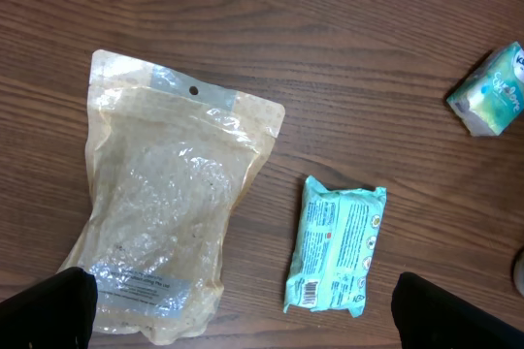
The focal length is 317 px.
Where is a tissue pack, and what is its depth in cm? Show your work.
Position in the image: (496, 87)
Edges: (476, 69), (518, 114)
Size in pixels = √((518 - 476)² + (114 - 69)²) = 62 px
Real size ≈ 5.6 cm
Depth = focal length × real size / size in pixels = 317 × 5.6 / 62 = 28.6 cm
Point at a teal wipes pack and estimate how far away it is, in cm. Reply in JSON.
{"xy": [333, 246], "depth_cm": 28.1}
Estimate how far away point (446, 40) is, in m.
0.304
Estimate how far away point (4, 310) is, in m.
0.066
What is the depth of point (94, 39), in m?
0.264
